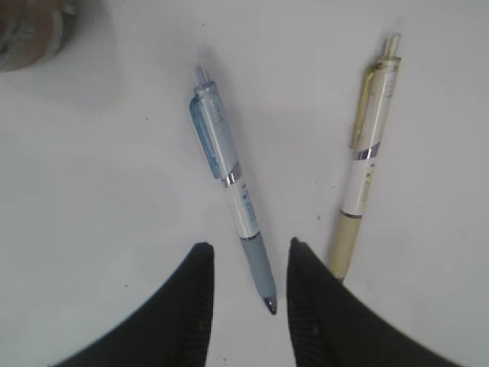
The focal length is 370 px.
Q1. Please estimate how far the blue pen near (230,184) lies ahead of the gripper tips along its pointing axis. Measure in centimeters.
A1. 8.0 centimeters

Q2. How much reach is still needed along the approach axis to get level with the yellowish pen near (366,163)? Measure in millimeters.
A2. 86 millimeters

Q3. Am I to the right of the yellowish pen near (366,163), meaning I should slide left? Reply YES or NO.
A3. NO

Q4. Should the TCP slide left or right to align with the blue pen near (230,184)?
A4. left

